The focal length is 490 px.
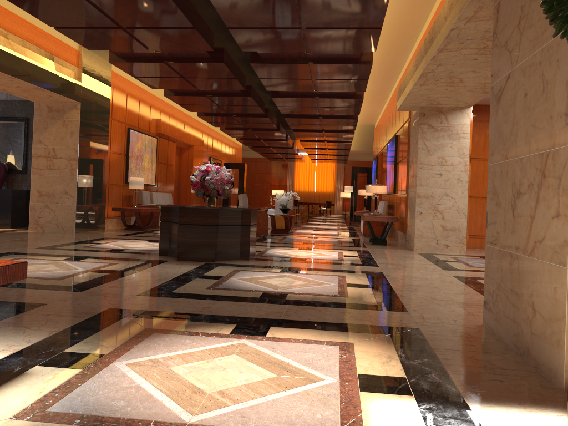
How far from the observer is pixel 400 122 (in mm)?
11637

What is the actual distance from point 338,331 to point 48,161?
9.00 m

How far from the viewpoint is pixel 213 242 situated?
6.55 m

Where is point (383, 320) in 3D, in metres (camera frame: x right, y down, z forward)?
(0.75, 0.95, 3.68)

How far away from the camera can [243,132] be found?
59.1 ft

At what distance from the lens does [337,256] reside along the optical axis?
25.7 ft

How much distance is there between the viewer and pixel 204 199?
7054mm

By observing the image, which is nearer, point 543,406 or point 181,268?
point 543,406

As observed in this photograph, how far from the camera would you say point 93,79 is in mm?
10809

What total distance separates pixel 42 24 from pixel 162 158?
21.8 feet

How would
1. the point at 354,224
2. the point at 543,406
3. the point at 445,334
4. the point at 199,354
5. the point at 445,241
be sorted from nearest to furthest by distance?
the point at 543,406 → the point at 199,354 → the point at 445,334 → the point at 445,241 → the point at 354,224

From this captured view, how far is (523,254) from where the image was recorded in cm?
293

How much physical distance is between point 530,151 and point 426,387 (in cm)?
150

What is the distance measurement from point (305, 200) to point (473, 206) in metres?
23.9

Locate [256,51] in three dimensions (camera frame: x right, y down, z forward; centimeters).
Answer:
(-45, -232, 803)

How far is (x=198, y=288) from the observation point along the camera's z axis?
469 cm

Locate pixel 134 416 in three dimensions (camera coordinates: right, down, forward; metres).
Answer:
(-0.59, 0.88, 1.93)

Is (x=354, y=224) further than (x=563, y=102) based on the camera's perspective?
Yes

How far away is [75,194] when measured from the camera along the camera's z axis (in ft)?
33.8

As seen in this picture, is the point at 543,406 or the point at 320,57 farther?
the point at 320,57

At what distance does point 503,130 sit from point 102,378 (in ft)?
9.51

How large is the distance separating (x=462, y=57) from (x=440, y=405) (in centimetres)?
500

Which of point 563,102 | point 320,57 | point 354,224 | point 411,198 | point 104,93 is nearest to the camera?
point 563,102
